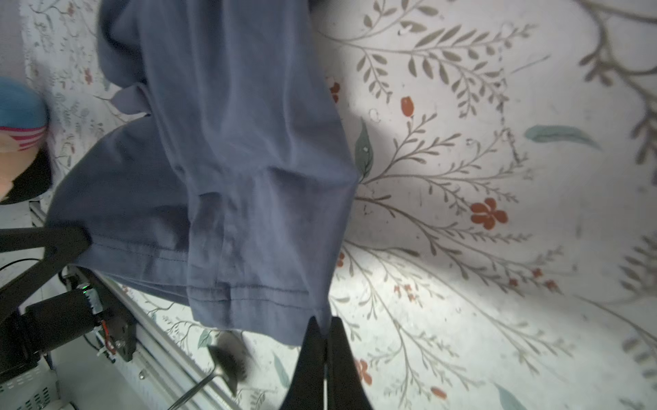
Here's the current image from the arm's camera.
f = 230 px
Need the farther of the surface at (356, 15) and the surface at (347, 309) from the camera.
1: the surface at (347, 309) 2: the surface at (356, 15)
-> 1
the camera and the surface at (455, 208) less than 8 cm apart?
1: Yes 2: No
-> 2
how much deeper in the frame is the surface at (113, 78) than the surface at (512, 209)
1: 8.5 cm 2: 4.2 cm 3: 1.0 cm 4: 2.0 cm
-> 1
